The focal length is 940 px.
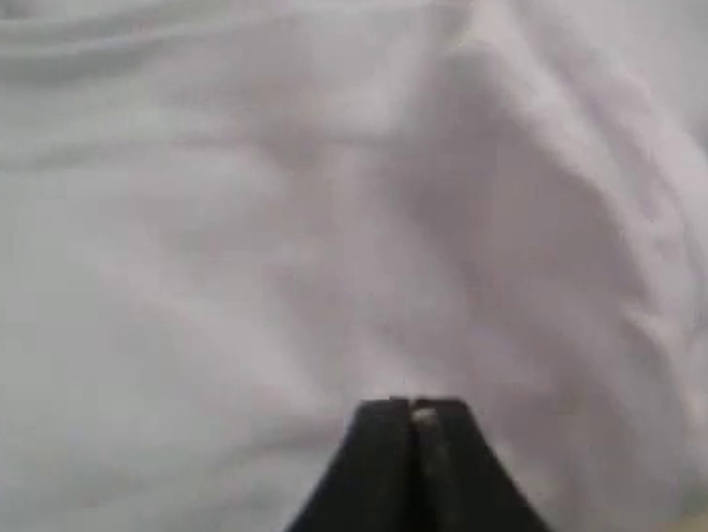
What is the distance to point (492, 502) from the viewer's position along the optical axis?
0.090 meters

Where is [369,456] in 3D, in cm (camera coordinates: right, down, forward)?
(0.2, 2.0, 10.0)

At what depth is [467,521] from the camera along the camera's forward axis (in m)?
0.087

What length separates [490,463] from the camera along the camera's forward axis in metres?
0.098

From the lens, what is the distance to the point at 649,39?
15.7cm

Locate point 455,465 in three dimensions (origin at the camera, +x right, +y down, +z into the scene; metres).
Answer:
(0.010, 0.020, 0.097)

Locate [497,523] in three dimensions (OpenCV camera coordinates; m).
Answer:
(0.013, 0.023, 0.086)

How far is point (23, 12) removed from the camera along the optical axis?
0.169m

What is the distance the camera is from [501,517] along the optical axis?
87 millimetres

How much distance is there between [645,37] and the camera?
0.157m

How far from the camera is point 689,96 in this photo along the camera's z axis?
155mm

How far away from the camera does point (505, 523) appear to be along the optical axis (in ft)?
0.283
